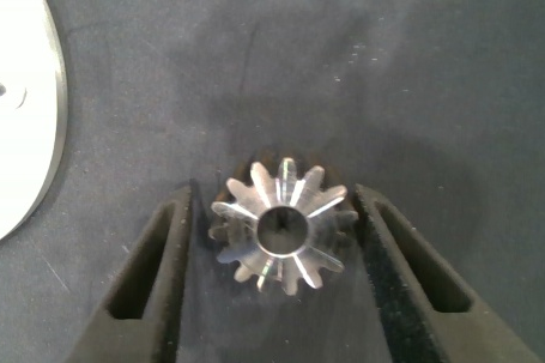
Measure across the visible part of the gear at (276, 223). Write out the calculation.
Real span ≈ 3.6 cm
Edge pixels: (212, 205), (335, 241)
Span in pixels = sqrt((335 - 212)^2 + (241 - 205)^2) = 128 px
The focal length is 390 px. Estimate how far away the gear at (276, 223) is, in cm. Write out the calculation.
Distance = focal length * real span / span in pixels = 390 * 3.6 / 128 = 11.0 cm
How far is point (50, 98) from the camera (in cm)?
12.2
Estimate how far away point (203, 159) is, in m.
0.131
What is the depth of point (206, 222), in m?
0.139
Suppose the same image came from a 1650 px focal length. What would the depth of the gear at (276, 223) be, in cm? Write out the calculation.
Distance = focal length * real span / span in pixels = 1650 * 3.6 / 128 = 46.4 cm
